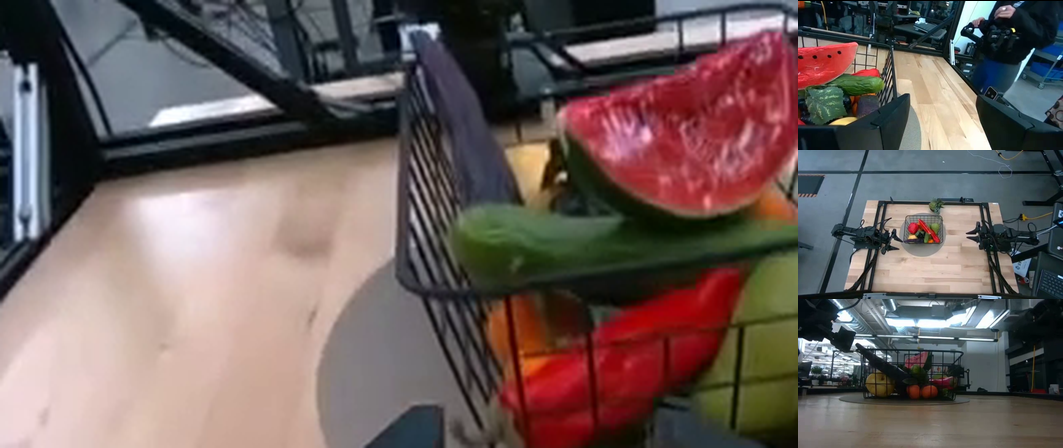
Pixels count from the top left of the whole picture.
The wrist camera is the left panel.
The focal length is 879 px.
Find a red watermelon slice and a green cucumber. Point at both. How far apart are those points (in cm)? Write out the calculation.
Red watermelon slice: at (699, 122), depth: about 38.9 cm
Green cucumber: at (591, 243), depth: about 39.1 cm
Difference across the image: about 7.2 cm
Depth difference = 39.1 - 38.9 = 0.2 cm
Straight-line distance = sqrt(difference across the image^2 + depth difference^2) = sqrt(7.2^2 + 0.2^2) = 7.2 cm
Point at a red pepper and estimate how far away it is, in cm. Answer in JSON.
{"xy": [630, 356], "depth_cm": 35.5}
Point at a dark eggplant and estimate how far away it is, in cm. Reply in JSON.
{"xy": [460, 135], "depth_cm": 48.5}
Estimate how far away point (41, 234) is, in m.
0.69
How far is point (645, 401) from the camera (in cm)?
35.2
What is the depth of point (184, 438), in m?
0.44
